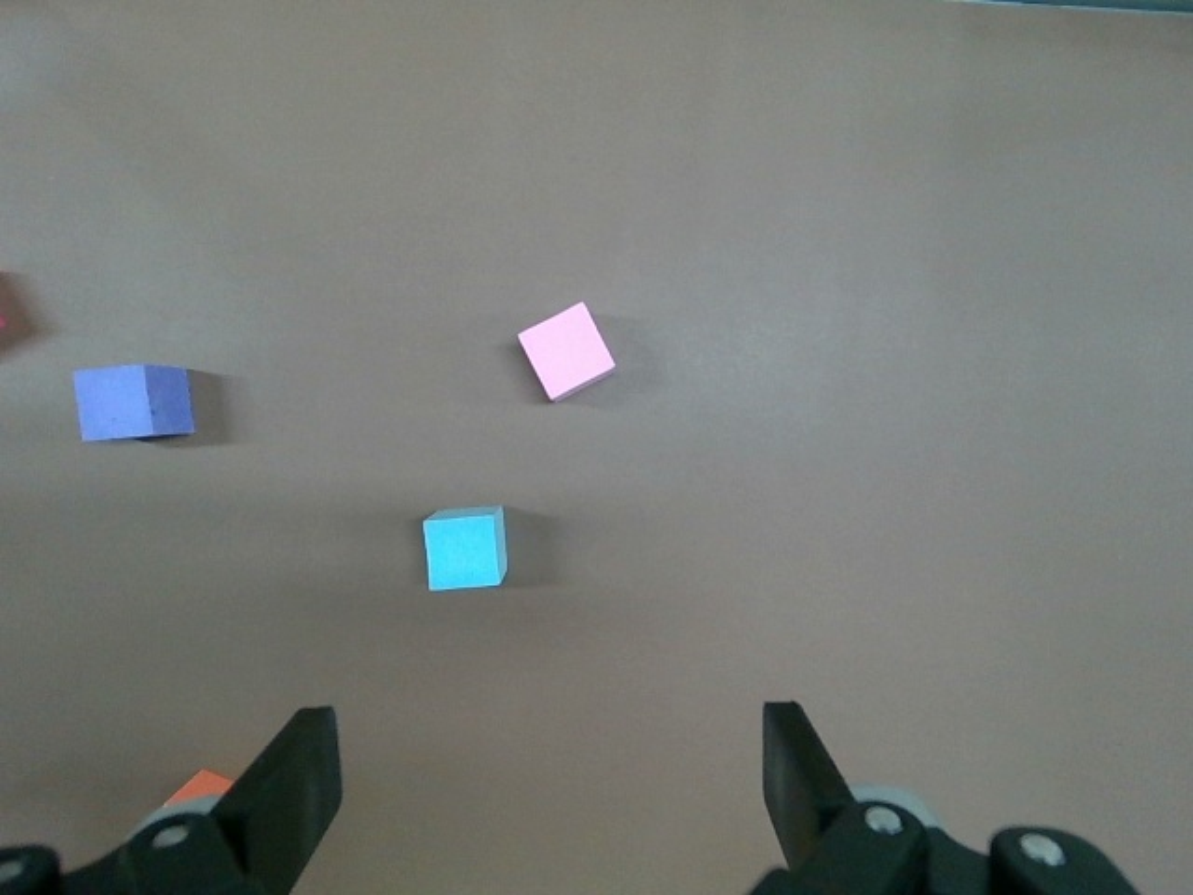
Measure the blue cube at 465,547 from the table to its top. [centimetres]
6.6 cm
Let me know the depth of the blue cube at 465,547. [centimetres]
58.7 cm
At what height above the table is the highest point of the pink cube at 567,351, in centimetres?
5.2 cm
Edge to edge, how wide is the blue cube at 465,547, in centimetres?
6.2 cm
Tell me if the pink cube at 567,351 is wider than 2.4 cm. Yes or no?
yes
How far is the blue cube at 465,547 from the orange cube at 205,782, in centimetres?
35.0 cm
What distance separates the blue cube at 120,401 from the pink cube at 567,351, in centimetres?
37.4 cm
